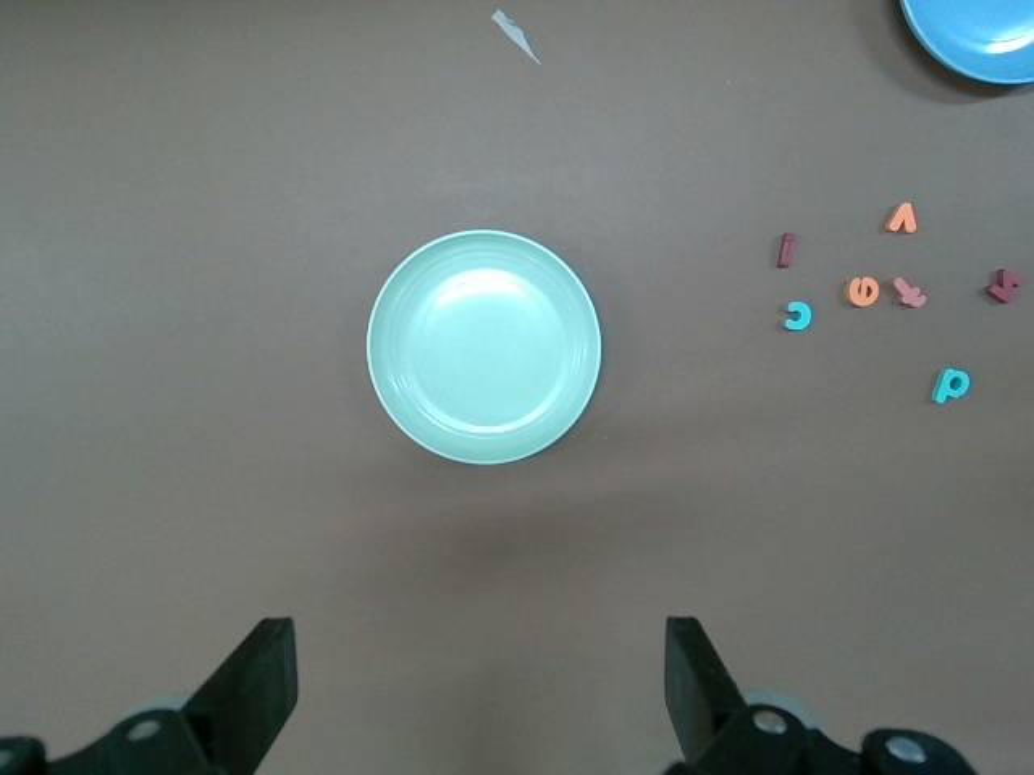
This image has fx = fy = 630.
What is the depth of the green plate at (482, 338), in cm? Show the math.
Physical span ≈ 19.7 cm
Edges: (483, 231), (483, 464)
Apparent span = 464 − 231 = 233 px
Distance = focal length × physical span / apparent span = 630 × 19.7 / 233 = 53.3 cm
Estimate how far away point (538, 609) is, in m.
0.587
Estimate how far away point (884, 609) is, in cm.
58.6
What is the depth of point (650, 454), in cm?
56.5
